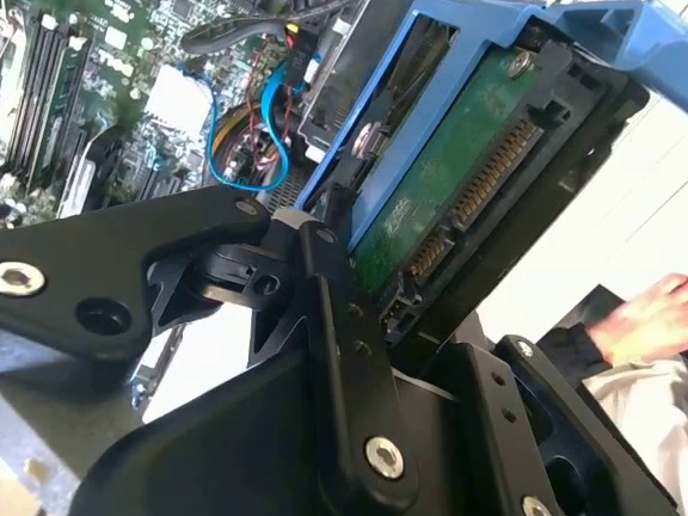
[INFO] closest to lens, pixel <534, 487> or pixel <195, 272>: pixel <534, 487>
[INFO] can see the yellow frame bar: false
